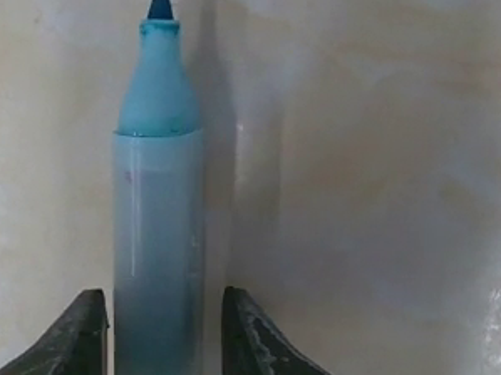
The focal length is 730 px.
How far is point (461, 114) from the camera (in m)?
0.132
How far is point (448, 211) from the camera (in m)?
0.136
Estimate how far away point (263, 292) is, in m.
0.150
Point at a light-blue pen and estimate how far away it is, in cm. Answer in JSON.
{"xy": [158, 146], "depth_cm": 12.8}
